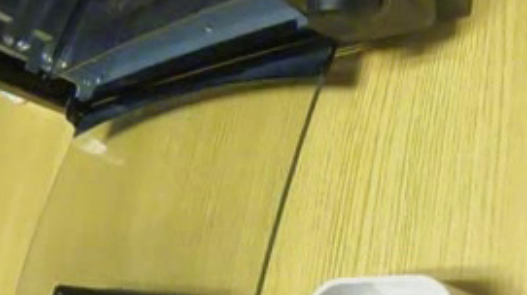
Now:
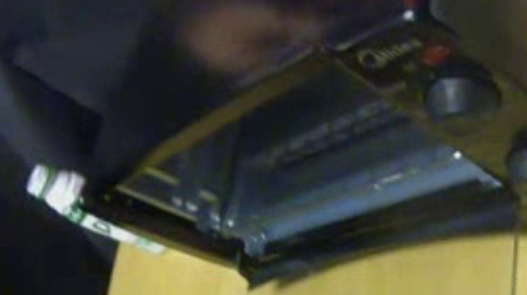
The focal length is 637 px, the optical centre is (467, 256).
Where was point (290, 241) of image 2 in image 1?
[117, 84]
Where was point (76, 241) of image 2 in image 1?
out of view
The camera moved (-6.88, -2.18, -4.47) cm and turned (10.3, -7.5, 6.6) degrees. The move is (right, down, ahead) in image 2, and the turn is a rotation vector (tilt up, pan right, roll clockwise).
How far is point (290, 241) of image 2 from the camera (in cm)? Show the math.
Same point in image 1: (117, 84)
Lens distortion: too large to triangulate
Estimated depth: about 48.3 cm
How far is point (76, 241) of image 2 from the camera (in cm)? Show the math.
Same point in image 1: out of view, so can't triangulate
Estimated depth: about 102.3 cm
